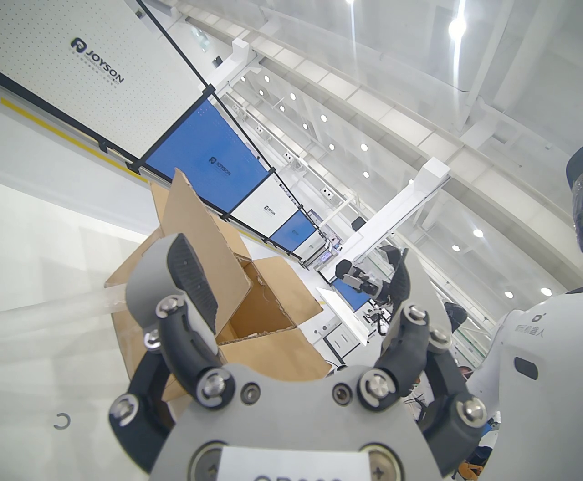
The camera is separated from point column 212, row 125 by 2.35 meters.
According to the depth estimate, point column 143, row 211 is 1.86 meters from the camera.
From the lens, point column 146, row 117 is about 1.94 meters away.
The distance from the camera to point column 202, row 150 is 2.50 meters.
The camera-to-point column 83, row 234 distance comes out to 0.42 meters.
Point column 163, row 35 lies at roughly 1.59 meters from the camera.
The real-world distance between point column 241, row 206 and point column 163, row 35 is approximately 2.25 meters.
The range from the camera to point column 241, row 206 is 3.57 meters.
